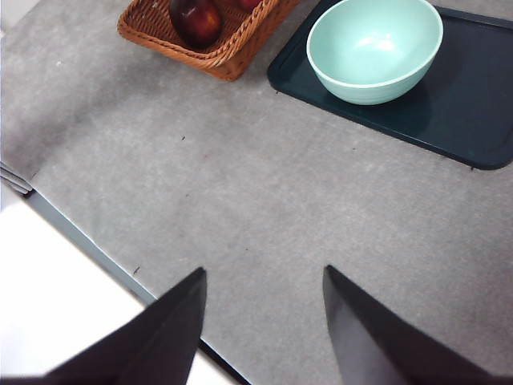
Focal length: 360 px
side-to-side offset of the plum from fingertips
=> left by 8.2 cm
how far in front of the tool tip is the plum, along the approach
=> 38.1 cm
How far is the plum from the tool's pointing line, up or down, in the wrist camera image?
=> up by 10.6 cm
